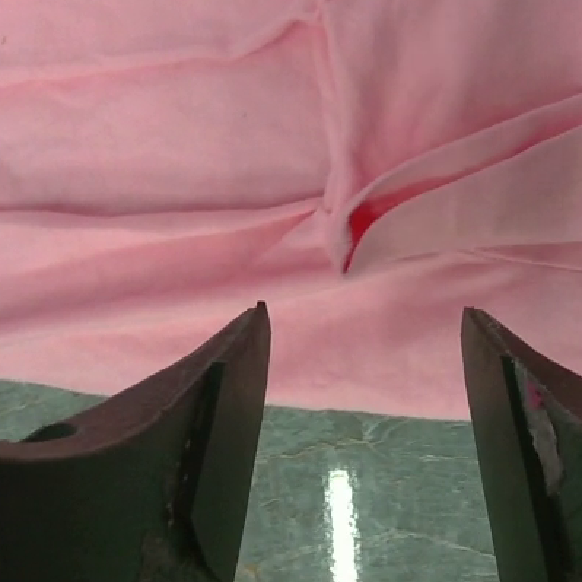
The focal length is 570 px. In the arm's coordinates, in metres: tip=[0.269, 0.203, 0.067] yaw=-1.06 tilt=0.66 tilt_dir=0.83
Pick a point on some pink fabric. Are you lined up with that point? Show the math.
Pink fabric: pixel (547, 110)
Spot straight below the gripper: (397, 274)
Error right in the image: about 0.045 m
Error up in the image: about 0.054 m
Image right, in the arm's axes = (cos(yaw), sin(yaw)) = (cos(-1.06), sin(-1.06)) = (0.489, -0.872)
Image up, in the arm's axes = (-sin(yaw), cos(yaw)) = (0.872, 0.489)
Move = error right * image right + error up * image up = 0.045 * (0.489, -0.872) + 0.054 * (0.872, 0.489) = (0.069, -0.013) m
Goal = tip + move = (0.269, 0.203) + (0.069, -0.013) = (0.338, 0.190) m
Length of the move = sqrt(0.069^2 + (-0.013)^2) = 0.070 m
Lined up (within 0.02 m)? 0.070 >= 0.02, so no
